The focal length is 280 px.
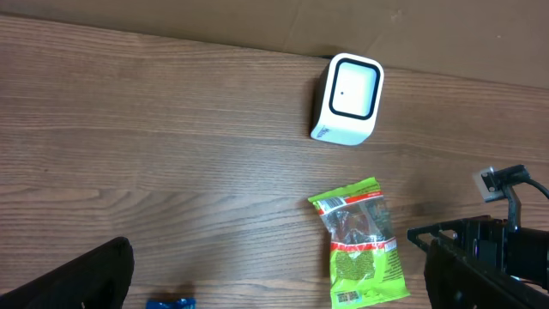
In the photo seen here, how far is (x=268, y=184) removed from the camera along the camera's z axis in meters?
0.432

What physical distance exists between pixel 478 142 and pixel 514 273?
31.2cm

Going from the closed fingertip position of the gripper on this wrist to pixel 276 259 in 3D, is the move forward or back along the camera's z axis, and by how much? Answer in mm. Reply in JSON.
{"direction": "forward", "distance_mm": 314}

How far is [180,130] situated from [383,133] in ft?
1.137

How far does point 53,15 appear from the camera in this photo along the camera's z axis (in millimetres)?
417

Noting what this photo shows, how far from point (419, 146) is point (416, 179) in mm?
64

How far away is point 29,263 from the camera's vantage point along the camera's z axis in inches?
13.58

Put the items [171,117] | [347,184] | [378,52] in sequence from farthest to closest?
[378,52]
[347,184]
[171,117]

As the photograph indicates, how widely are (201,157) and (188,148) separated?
0.076 ft

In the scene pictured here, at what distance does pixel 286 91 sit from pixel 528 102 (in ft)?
1.770

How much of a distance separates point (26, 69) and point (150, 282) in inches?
13.91

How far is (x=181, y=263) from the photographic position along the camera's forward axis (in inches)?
15.01

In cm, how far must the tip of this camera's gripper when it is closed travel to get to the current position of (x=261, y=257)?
33.0

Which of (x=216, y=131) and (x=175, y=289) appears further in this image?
(x=216, y=131)

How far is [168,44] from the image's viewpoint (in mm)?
454

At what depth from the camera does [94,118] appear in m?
0.402

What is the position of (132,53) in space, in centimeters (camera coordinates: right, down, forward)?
(-22.6, -16.1, 43.7)

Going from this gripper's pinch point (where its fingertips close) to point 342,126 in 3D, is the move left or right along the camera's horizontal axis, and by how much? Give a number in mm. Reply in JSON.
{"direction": "right", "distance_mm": 102}

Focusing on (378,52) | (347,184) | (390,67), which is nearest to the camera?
(347,184)

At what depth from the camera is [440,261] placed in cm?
7.7

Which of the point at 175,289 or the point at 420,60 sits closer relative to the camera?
the point at 175,289

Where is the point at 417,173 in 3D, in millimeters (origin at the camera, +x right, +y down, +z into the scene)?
(252, 33, 493)

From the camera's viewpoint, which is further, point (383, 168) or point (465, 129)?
point (465, 129)

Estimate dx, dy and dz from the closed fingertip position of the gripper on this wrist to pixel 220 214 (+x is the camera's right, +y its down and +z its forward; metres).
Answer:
(-0.079, 0.052, 0.312)

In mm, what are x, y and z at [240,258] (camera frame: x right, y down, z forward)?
(-50, 148, 399)

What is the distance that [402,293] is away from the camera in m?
0.410

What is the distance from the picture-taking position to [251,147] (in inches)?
17.38
